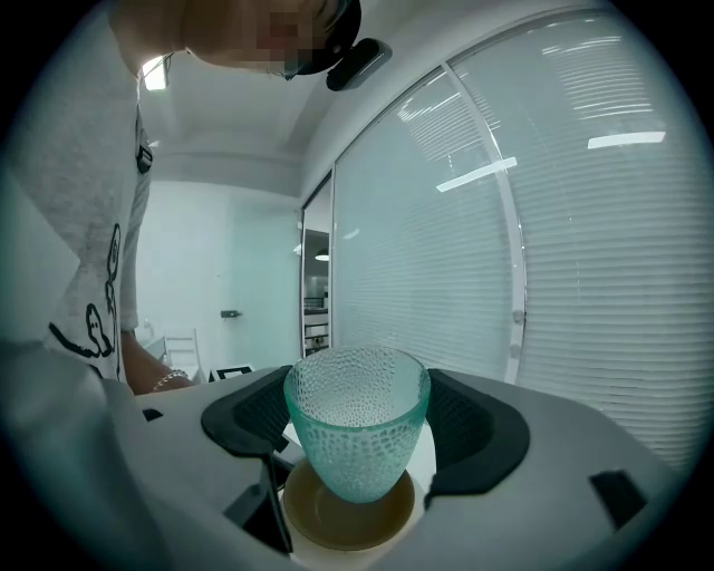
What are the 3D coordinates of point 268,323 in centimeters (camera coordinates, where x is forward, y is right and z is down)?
(168.8, -97.4, 42.8)

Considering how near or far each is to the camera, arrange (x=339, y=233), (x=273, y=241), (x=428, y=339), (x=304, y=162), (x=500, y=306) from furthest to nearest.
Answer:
1. (x=304, y=162)
2. (x=273, y=241)
3. (x=339, y=233)
4. (x=428, y=339)
5. (x=500, y=306)

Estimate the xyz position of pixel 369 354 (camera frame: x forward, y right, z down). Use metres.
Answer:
(0.102, 0.008, 0.044)

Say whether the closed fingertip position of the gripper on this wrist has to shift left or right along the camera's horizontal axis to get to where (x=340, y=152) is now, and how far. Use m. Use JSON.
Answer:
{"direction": "left", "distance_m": 0.129}

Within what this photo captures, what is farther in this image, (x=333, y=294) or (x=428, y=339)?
(x=333, y=294)

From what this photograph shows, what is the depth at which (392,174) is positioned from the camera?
752mm

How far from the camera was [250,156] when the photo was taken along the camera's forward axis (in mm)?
1601

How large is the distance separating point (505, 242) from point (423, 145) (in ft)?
1.817

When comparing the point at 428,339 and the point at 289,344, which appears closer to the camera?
the point at 428,339

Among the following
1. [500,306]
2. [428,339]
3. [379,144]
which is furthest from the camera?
[379,144]

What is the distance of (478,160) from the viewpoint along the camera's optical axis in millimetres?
426

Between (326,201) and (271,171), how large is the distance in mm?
909

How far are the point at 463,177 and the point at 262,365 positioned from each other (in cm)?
221.3

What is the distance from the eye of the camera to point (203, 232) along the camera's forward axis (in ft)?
4.399

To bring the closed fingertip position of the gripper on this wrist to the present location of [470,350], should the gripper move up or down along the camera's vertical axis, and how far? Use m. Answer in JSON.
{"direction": "down", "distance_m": 0.163}

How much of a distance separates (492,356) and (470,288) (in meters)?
0.226

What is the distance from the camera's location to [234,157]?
4.887ft

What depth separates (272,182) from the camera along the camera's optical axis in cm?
177.1

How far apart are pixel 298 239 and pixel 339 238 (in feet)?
3.304

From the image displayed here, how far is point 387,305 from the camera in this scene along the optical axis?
2.562ft

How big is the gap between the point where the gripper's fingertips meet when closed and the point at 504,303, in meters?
0.522

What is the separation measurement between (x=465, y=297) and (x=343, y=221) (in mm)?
907

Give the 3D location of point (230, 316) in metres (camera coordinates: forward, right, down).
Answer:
(1.473, -1.303, 0.322)

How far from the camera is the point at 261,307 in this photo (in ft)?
5.454

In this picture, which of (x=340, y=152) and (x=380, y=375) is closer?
(x=380, y=375)

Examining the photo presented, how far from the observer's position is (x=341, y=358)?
10.1cm

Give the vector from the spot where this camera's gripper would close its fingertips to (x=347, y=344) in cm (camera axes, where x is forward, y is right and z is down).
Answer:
(93.9, -5.8, 32.8)
